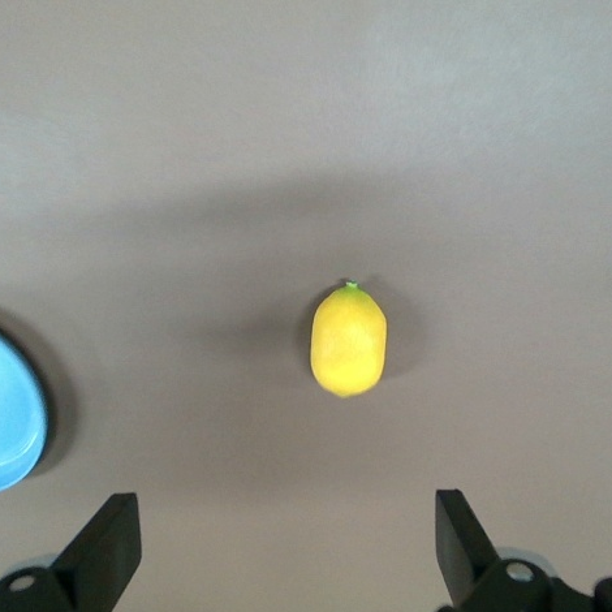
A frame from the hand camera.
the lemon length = 9.1 cm
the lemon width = 5.7 cm
